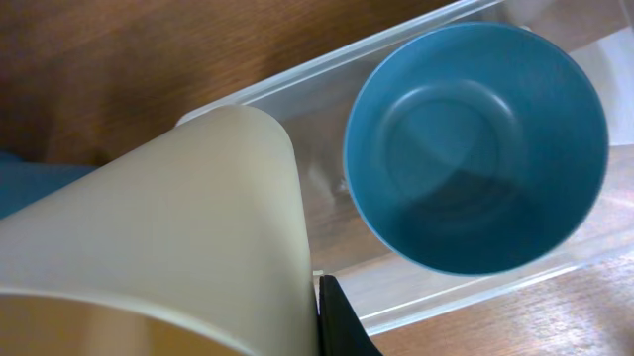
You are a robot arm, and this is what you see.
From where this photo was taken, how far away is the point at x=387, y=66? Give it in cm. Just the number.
21.7
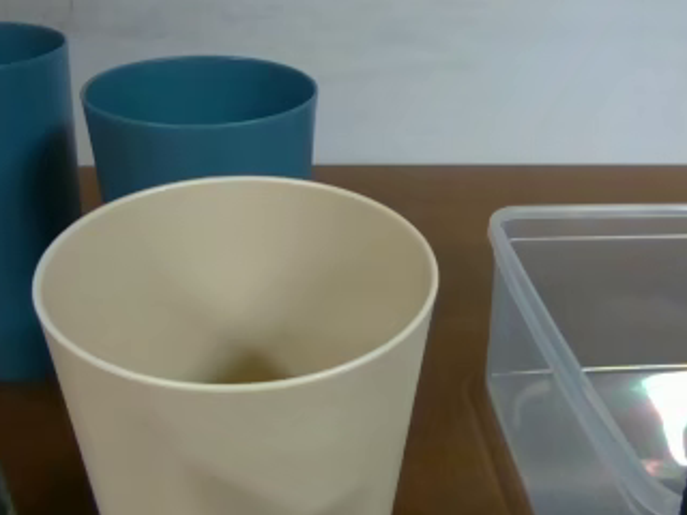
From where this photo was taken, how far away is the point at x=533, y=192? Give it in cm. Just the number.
60.9
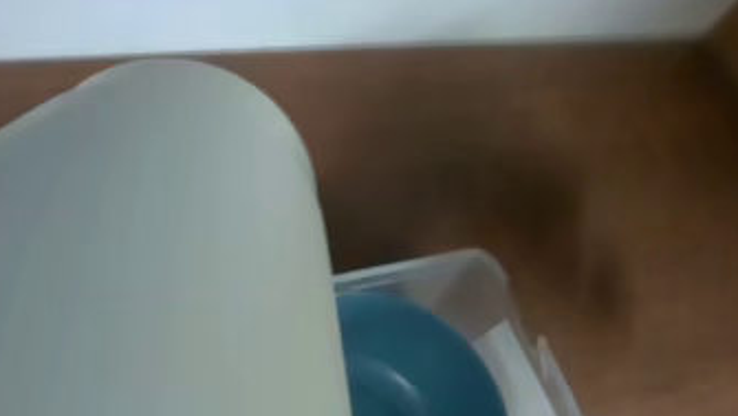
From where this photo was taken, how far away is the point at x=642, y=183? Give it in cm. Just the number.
79.8
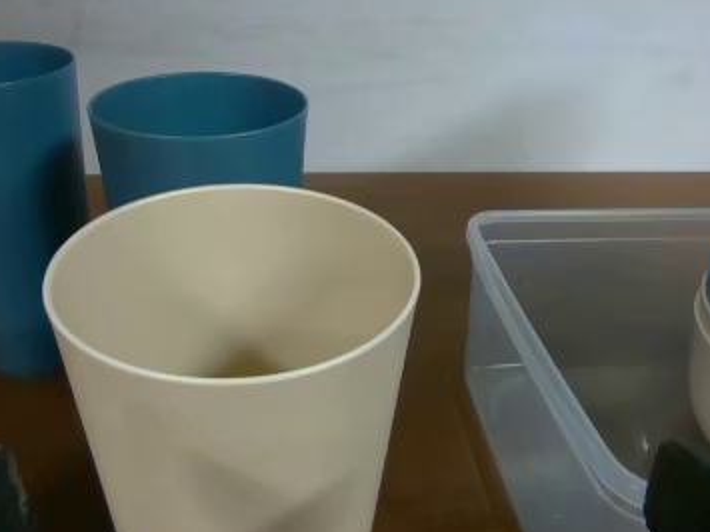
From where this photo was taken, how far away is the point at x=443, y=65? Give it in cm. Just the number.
61.0
